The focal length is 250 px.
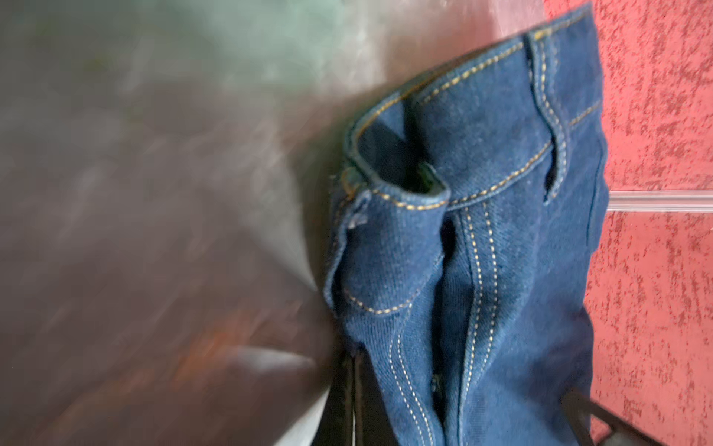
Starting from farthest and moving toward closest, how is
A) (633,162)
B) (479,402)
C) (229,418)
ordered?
(633,162) → (479,402) → (229,418)

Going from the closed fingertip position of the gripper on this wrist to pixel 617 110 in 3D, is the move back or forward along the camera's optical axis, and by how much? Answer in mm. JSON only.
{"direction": "forward", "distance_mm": 295}

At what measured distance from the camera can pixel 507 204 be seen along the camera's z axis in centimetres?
8.8

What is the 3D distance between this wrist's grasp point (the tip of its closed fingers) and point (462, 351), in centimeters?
5.2

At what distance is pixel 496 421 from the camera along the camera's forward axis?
0.15 m

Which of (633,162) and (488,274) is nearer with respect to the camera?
(488,274)

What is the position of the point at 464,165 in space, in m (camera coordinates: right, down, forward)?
(0.036, -0.017, 0.082)

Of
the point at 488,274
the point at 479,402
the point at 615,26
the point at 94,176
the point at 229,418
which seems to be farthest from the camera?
the point at 615,26

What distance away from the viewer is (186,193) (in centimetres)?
6.1

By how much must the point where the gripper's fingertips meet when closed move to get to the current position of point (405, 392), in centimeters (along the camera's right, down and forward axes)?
(2.2, 1.5, 0.9)

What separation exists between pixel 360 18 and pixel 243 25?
4.6 centimetres

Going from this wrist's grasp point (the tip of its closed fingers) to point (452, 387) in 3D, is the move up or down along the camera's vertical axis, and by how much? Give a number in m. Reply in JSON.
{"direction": "down", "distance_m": 0.021}

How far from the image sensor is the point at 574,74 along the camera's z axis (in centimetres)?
9.9

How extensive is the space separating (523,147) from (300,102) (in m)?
0.08

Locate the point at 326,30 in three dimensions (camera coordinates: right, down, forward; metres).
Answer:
(-0.009, -0.060, 0.084)

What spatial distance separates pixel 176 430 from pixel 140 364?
0.02 meters

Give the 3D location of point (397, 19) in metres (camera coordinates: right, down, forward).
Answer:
(0.018, -0.077, 0.102)

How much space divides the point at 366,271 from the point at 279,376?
42 mm

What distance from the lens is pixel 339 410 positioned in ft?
0.22

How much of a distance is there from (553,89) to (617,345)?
72.2 cm

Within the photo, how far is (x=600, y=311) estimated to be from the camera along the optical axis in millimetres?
567

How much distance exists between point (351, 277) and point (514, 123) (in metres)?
0.07

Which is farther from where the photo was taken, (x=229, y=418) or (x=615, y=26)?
(x=615, y=26)

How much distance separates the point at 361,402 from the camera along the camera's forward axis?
6.8 centimetres

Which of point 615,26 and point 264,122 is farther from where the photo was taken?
point 615,26

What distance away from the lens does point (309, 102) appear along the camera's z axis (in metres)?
0.08

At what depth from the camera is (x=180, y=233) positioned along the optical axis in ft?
0.20
